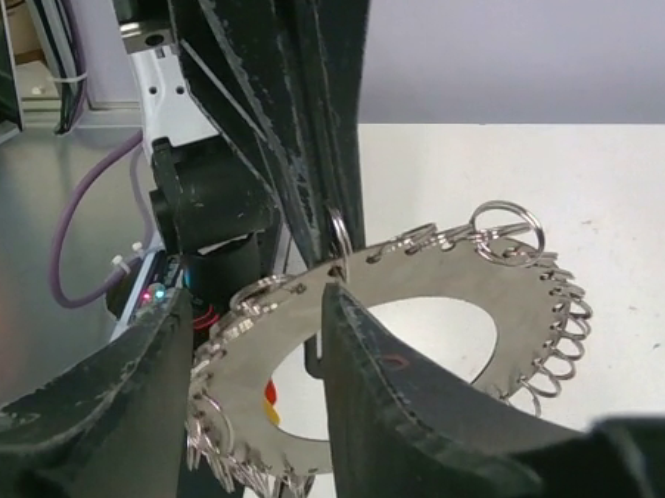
Measured from the camera, point 226,40 is 0.15 metres away.
The camera sees point 566,246 at a depth of 0.55 metres.
The distance between the lens and point 251,264 is 0.51 metres.
Measured point to point, point 226,40 and point 592,376 are 0.39 metres apart.
